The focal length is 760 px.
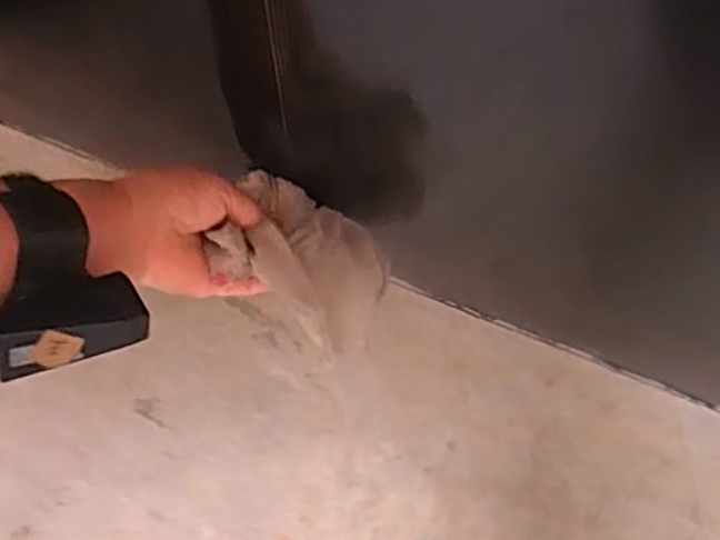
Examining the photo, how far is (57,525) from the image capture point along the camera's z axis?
587 mm

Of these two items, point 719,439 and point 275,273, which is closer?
point 275,273

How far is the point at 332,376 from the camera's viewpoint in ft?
2.021

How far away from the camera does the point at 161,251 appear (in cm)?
41.8

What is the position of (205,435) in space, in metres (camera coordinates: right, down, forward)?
(-0.124, 0.132, 0.607)

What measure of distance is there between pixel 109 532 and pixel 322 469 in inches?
6.72

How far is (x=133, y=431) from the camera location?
0.607 m

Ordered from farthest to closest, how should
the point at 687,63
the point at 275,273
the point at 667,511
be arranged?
the point at 687,63, the point at 667,511, the point at 275,273

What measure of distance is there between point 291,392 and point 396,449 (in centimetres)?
9.6

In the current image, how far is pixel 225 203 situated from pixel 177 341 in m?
0.210

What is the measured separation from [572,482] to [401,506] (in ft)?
0.455

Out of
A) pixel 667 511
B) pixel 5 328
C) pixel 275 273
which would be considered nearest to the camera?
pixel 5 328

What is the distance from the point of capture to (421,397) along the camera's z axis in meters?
0.618

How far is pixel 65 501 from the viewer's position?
59.2 centimetres

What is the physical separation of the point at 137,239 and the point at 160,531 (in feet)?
0.957

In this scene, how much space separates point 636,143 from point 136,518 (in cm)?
54.0

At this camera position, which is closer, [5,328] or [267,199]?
[5,328]

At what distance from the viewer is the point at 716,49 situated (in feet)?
2.174

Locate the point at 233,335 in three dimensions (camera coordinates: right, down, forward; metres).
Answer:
(-0.104, 0.054, 0.625)

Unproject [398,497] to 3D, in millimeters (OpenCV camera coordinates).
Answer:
(30, 179, 598)

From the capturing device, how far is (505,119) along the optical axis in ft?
2.307

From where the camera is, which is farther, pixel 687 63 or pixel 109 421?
pixel 687 63

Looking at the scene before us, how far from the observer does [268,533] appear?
1.928ft
